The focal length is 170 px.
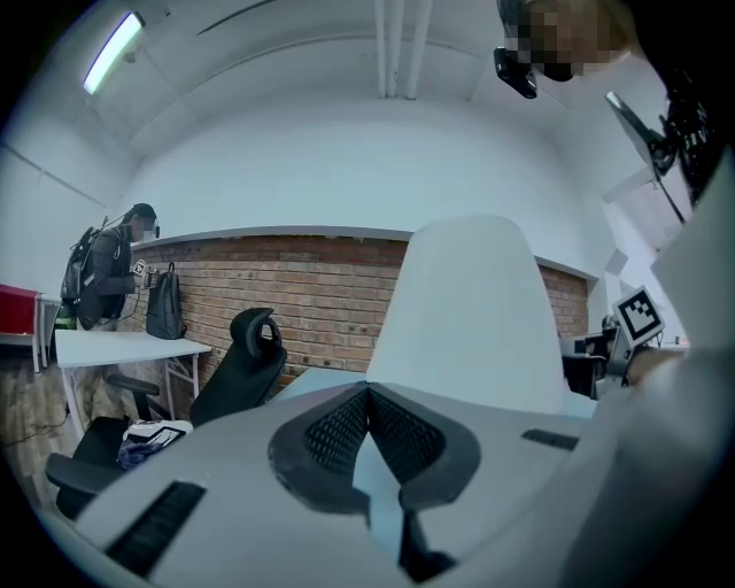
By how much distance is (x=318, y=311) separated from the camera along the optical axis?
851mm

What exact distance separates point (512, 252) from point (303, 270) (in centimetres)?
89.3

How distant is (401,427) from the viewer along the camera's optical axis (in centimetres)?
7.7

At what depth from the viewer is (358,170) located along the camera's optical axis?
2.676 feet

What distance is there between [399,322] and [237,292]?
1.053m

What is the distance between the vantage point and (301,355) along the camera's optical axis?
2.689 ft

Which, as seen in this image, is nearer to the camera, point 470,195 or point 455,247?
point 455,247

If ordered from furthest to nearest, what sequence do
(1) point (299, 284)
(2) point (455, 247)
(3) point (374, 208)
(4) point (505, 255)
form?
(1) point (299, 284) → (3) point (374, 208) → (2) point (455, 247) → (4) point (505, 255)

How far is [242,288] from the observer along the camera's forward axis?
871 millimetres

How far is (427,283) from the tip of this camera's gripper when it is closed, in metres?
0.090

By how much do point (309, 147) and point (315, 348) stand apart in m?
1.183

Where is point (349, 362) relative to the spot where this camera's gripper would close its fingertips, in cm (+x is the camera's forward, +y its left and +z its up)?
(70.4, 8.7, -27.4)

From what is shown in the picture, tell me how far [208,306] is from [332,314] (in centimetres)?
81.1

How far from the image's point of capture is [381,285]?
86.6 cm

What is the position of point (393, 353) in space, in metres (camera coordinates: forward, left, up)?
(0.147, -0.024, -0.051)

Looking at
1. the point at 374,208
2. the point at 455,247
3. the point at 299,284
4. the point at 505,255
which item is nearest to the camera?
the point at 505,255

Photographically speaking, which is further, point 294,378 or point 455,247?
point 294,378

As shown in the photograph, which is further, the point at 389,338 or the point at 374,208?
the point at 374,208

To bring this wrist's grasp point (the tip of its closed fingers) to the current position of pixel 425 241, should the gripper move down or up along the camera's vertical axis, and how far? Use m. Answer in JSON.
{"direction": "up", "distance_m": 0.109}

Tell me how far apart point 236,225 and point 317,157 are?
0.603m

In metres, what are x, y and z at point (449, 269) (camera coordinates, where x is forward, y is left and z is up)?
(0.142, -0.073, 0.023)

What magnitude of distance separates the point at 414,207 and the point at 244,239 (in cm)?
100.0

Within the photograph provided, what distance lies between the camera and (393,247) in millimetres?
894

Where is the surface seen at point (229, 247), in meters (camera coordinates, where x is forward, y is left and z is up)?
(0.908, 0.863, 0.304)

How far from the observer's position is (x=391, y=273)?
0.874 m

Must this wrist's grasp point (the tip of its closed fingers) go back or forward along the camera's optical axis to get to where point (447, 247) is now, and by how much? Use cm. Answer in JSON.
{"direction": "forward", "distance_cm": 4.0}

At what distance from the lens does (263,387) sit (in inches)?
14.87
